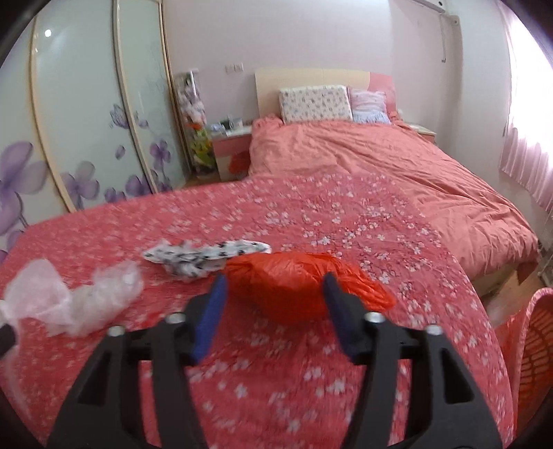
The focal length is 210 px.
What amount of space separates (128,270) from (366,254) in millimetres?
252

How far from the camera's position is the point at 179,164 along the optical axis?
2073 mm

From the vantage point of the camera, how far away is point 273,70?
66.53 inches

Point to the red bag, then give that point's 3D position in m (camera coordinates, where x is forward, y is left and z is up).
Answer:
[294,283], at (0.123, -0.011, -0.034)

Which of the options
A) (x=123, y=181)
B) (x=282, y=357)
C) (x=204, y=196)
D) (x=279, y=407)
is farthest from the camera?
(x=123, y=181)

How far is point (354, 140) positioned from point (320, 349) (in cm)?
150.8

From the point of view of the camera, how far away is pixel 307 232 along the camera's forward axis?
240 millimetres

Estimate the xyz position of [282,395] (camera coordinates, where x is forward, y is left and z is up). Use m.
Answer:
(0.111, -0.005, -0.115)

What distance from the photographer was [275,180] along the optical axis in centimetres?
34.9

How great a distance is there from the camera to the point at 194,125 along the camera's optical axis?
187.9 cm

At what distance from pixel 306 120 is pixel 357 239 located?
1.83 m

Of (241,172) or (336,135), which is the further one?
(241,172)

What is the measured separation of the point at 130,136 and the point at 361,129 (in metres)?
1.86

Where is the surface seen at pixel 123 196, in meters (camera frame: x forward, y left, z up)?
(1.191, 1.059, 0.211)

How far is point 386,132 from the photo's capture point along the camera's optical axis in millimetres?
1501

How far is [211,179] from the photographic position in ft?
7.05

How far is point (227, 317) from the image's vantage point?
0.539ft

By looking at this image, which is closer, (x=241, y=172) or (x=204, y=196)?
(x=204, y=196)
